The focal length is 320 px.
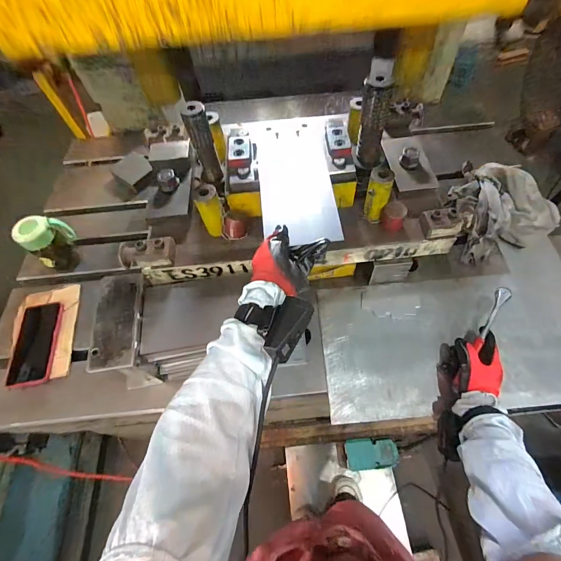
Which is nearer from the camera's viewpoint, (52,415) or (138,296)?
(138,296)

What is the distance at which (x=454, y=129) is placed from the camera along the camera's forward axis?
0.87 metres

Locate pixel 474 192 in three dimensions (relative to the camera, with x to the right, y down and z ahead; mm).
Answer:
(472, -216, 748)

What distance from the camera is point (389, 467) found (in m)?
1.21

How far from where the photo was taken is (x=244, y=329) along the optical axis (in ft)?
1.17

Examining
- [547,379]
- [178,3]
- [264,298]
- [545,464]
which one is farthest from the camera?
[545,464]

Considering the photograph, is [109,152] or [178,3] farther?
[109,152]

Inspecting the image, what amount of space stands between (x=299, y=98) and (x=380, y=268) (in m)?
1.08

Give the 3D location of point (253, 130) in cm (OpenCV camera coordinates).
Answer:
(-5.2, -29.3, 62.3)

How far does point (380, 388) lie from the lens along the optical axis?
1.915 feet

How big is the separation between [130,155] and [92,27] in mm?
876

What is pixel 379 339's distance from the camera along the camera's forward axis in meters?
0.62

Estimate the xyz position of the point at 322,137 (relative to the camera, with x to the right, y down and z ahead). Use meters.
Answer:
(0.080, -0.270, 0.595)

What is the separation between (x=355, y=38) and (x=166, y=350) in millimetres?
531

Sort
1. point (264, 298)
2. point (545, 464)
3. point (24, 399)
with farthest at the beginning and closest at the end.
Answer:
point (545, 464), point (24, 399), point (264, 298)

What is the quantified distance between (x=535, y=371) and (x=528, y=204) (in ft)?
1.23

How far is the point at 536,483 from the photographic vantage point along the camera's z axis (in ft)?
1.16

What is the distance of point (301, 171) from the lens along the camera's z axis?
1.857 ft

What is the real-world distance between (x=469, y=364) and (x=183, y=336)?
48.1 cm

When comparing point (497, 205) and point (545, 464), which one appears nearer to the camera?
point (497, 205)

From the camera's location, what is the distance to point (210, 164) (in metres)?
0.61

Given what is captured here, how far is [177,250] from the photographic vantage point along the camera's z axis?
1.997 feet

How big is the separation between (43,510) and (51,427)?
776mm
